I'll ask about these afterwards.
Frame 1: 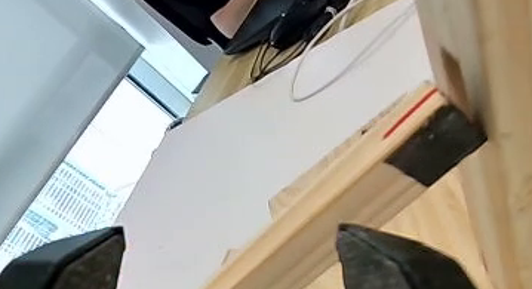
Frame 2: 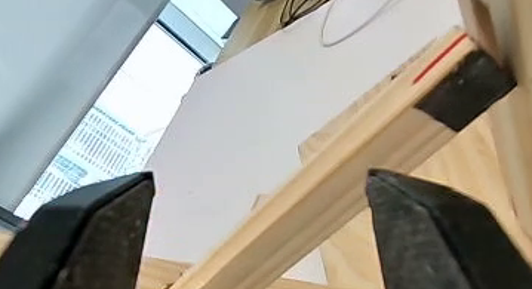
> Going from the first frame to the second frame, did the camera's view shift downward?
yes
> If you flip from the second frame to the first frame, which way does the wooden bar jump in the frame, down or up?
down
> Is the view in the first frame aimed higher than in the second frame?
yes
